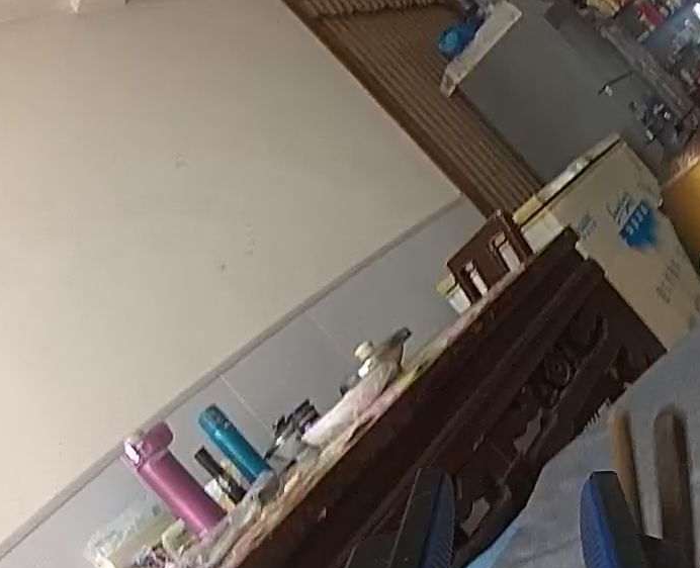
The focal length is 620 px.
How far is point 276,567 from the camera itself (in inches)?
21.58

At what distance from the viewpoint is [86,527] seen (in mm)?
1329

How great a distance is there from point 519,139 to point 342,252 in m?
1.430

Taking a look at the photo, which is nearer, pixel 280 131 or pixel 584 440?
pixel 584 440

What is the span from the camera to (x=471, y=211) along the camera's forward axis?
274.5 cm

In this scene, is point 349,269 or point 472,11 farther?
point 472,11

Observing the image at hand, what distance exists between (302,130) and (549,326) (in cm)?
178.4

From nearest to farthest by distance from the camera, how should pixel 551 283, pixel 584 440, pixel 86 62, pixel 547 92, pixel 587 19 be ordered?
pixel 584 440 < pixel 551 283 < pixel 86 62 < pixel 547 92 < pixel 587 19

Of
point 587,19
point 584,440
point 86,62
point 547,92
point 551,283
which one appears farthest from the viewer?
point 587,19

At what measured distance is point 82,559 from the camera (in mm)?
1280

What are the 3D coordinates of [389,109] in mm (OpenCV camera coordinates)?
(165, -823, 2866)

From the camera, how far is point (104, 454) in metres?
1.463

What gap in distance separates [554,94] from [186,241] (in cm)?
198.4

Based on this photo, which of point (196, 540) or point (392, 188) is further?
point (392, 188)

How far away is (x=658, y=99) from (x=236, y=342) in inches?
108.83

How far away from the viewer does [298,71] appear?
8.861 feet

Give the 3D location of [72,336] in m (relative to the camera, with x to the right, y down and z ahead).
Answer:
(-0.775, 0.127, 1.591)

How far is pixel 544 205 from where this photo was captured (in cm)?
182.8

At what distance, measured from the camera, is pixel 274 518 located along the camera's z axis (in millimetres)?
607

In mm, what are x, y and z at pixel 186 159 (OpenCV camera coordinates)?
(-589, -435, 2115)

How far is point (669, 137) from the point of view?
9.312 ft

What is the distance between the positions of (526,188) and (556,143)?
0.946ft

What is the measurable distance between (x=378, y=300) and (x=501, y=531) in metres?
1.521
